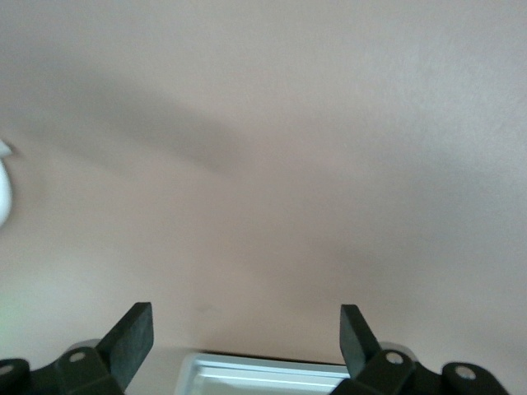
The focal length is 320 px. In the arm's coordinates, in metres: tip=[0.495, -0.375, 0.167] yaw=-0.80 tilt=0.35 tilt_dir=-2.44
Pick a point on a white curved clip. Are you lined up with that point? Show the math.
White curved clip: at (6, 195)
Where the gripper would land: (258, 191)
Error right in the picture ~ -0.256 m
Error up in the picture ~ 0.001 m
Picture right, in the arm's axes = (cos(yaw), sin(yaw)) = (cos(-0.80), sin(-0.80)) = (0.697, -0.717)
Picture up, in the arm's axes = (-sin(yaw), cos(yaw)) = (0.717, 0.697)
Move = error right * picture right + error up * picture up = -0.256 * (0.697, -0.717) + 0.001 * (0.717, 0.697) = (-0.178, 0.184) m
Goal = tip + move = (0.495, -0.375) + (-0.178, 0.184) = (0.317, -0.191) m
Length of the move = sqrt((-0.178)**2 + 0.184**2) = 0.256 m
Lined up (within 0.02 m)? 0.256 >= 0.02, so no
